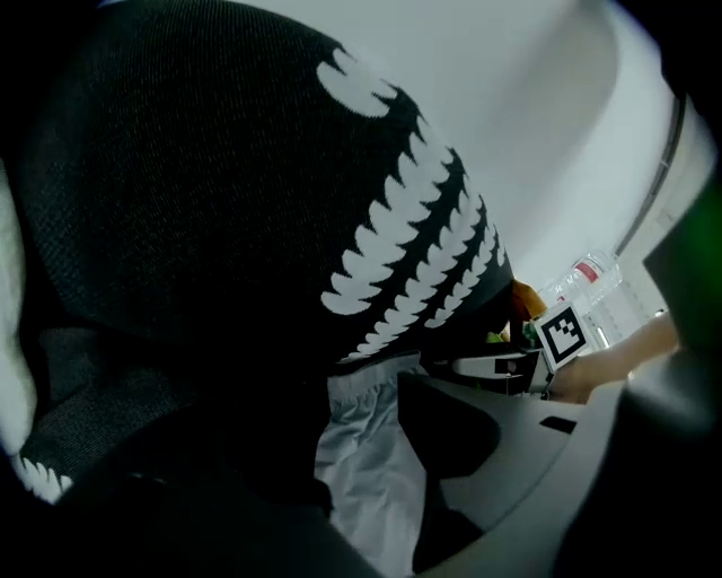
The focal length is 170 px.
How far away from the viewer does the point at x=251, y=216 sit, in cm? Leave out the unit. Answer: 8.0
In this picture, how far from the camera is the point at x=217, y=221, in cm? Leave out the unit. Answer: 7.4
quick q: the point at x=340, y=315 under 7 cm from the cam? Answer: no
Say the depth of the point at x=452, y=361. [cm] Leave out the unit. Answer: 22.5
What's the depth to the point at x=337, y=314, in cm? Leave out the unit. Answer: 14.9
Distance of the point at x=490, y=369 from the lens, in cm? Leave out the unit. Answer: 18.8
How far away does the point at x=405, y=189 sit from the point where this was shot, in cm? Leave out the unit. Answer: 10.5
